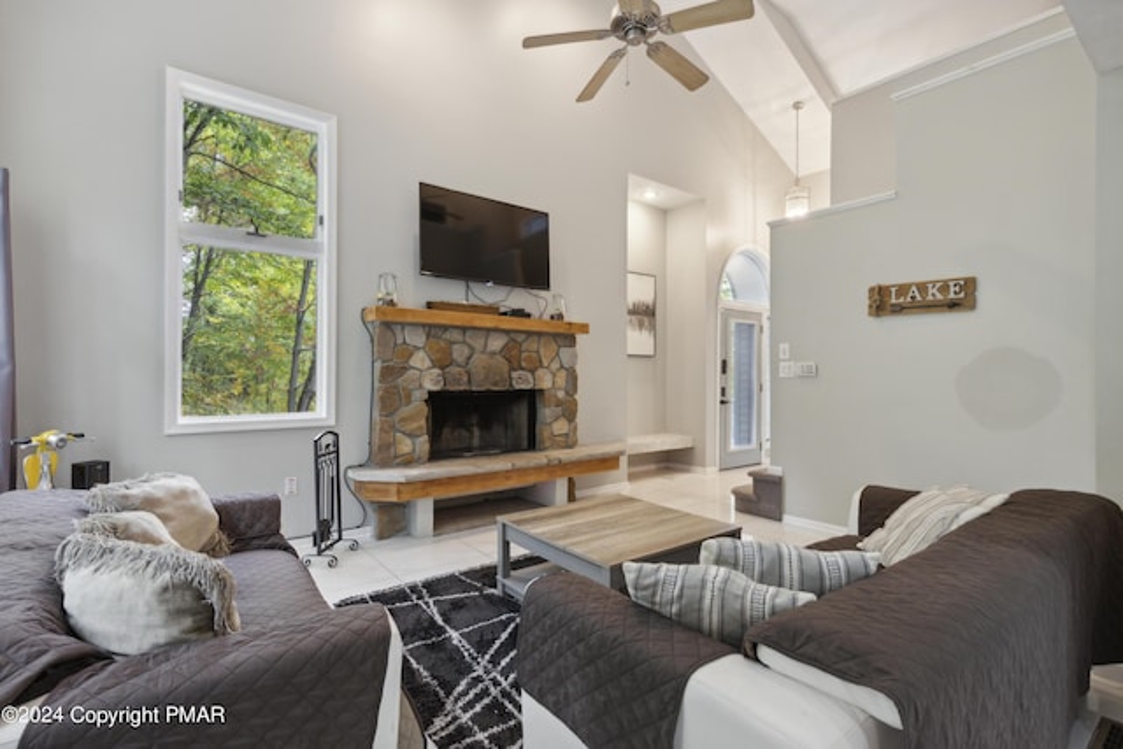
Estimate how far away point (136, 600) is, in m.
1.073
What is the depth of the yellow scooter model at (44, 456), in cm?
256.8
